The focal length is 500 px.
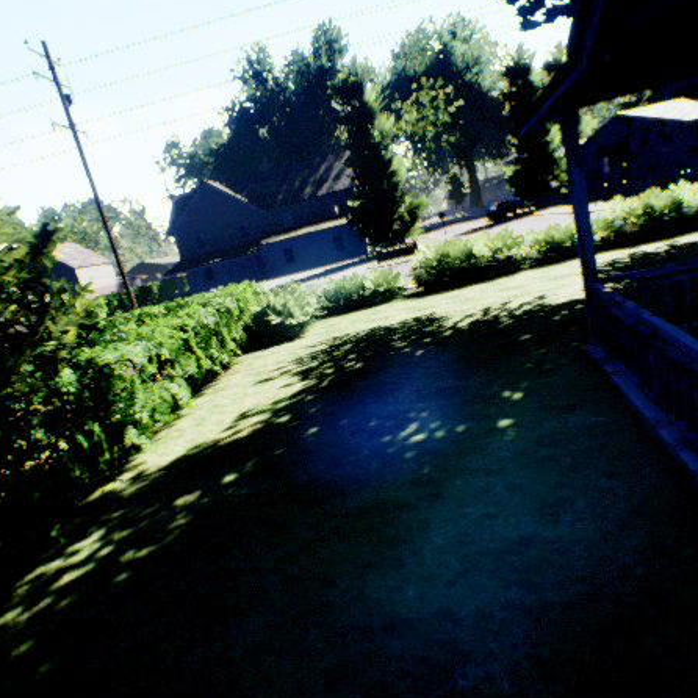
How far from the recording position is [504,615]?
3478mm

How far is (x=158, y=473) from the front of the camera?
7.54 m

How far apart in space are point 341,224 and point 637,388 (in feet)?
146

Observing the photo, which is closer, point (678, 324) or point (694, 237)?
point (678, 324)

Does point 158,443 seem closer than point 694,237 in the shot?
Yes

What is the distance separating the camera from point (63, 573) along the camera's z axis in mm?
5441

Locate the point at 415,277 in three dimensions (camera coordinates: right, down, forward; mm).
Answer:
(2359, -2549, 17797)

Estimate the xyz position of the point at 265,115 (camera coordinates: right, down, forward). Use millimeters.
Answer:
(-11090, -30942, 65714)

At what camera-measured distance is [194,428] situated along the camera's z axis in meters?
9.24

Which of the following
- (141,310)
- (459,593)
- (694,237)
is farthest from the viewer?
(141,310)

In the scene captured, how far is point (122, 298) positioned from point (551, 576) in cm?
5877

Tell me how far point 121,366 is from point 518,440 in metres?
6.25

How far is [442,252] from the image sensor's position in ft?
57.8

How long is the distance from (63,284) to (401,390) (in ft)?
18.3

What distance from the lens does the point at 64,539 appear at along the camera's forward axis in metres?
5.84

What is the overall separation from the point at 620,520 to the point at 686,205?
672 inches

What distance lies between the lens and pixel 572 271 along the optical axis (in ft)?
49.0

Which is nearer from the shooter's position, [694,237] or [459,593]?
[459,593]

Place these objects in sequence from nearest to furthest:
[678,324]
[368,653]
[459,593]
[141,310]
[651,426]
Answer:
[368,653] → [459,593] → [651,426] → [678,324] → [141,310]

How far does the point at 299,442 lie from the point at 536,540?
3.96 metres

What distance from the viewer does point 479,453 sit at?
18.9 ft

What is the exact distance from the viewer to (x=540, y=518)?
4372 millimetres

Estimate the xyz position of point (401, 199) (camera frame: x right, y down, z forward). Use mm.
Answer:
(4365, -12538, 41746)
